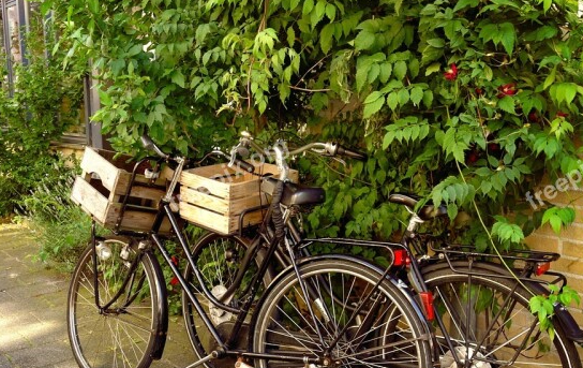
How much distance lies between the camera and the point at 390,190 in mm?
3467

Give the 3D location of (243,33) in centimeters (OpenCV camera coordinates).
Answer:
(-24, -75, 336)

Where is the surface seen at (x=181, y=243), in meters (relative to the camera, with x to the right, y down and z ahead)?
(-0.57, 0.30, 3.41)

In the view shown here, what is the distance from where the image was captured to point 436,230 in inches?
133

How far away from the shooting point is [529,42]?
283 cm

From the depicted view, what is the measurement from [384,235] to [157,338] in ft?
4.15

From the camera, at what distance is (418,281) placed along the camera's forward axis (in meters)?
2.85

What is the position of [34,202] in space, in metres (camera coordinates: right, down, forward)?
(-2.70, 0.19, 6.85)

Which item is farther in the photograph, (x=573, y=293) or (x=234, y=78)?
(x=234, y=78)

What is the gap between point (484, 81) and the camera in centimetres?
275

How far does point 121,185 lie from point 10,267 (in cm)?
331

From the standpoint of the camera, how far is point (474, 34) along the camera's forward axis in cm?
280

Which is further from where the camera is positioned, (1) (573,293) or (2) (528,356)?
(2) (528,356)

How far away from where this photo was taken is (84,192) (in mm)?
3532

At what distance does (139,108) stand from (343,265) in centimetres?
136

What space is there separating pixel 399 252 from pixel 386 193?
0.75 meters

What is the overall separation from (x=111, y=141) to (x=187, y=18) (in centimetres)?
80

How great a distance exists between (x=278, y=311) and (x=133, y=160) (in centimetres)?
135

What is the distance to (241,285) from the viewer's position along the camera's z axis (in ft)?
11.9

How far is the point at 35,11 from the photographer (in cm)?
792
